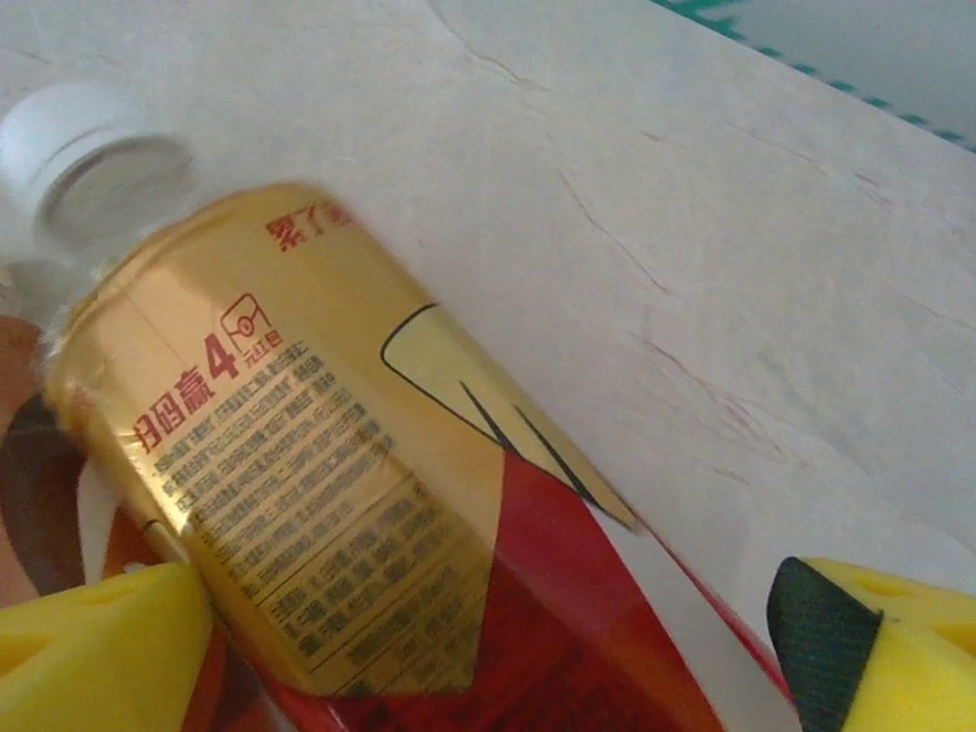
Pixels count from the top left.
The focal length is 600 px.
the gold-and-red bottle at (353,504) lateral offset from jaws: Left by 1.9 cm
